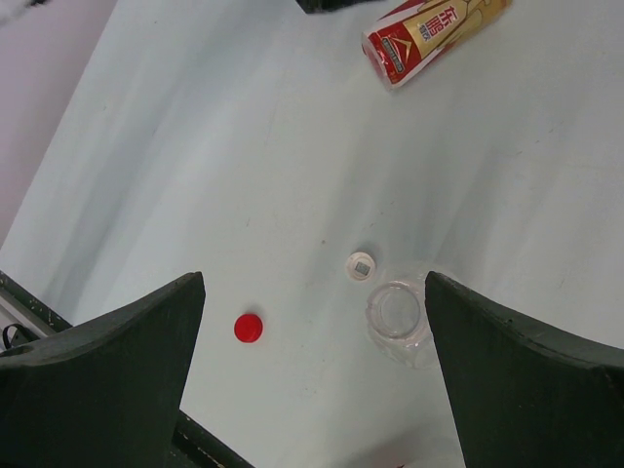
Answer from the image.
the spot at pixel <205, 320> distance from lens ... 46.7 cm.
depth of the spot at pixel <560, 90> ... 36.3 cm.
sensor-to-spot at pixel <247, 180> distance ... 48.8 cm.
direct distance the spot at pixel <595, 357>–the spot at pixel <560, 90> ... 38.5 cm.
